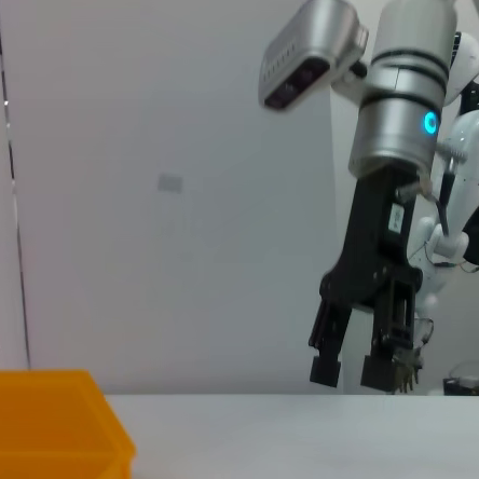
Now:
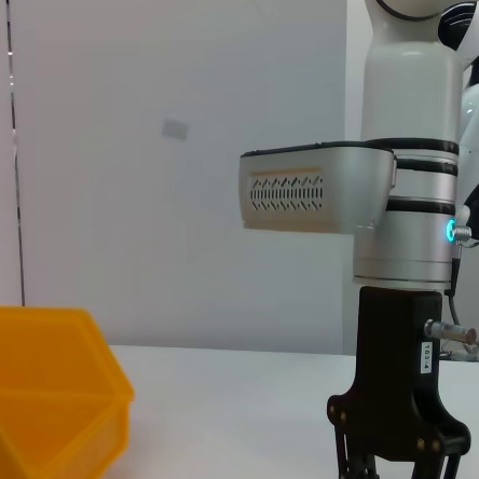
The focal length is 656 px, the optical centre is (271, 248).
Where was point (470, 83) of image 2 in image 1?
[461, 112]
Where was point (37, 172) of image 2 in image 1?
[37, 229]
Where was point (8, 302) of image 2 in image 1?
[13, 358]
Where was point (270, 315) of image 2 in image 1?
[270, 358]
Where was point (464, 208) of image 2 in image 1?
[462, 235]
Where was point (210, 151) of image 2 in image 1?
[205, 201]
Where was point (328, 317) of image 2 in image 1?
hidden
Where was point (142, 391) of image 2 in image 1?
[147, 442]
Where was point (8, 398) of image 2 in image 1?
[14, 460]
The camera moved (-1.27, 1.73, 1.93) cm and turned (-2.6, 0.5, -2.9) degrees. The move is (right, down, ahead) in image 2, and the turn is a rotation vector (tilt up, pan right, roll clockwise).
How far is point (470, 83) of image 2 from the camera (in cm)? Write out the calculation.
In image 1: (461, 112)
Lens distortion: small
Without the rotation = (461, 112) rotated by (2.6, -0.5, 2.9) degrees = (464, 91)
Shift in y = 91 − 83 = 8 px, too small to triangulate
Depth ≈ 187.9 cm
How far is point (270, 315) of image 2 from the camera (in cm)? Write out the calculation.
In image 1: (270, 358)
Lens distortion: small
Without the rotation = (270, 358) rotated by (2.6, -0.5, 2.9) degrees = (260, 327)
Shift in y = 327 − 315 = 12 px
Pixels from centre = 327 − 248 = 79 px
Depth = (focal length × move down − pixels from centre × move ahead) / shift = (656 × 1.73 − 79 × 1.93) / 12 = (1134.88 − 152.47) / 12 = 982.41 / 12 = 81.9 cm
